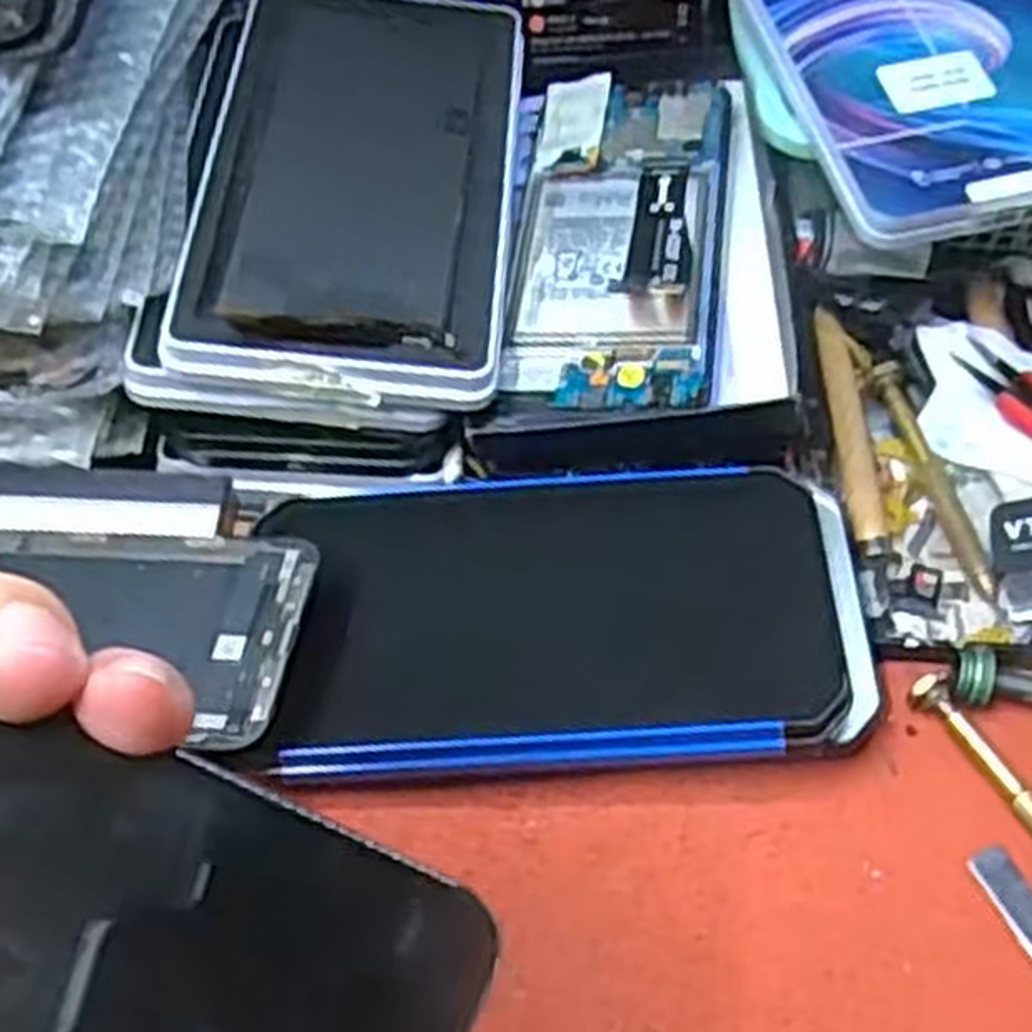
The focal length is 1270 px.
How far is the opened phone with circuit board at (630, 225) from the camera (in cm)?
43.5
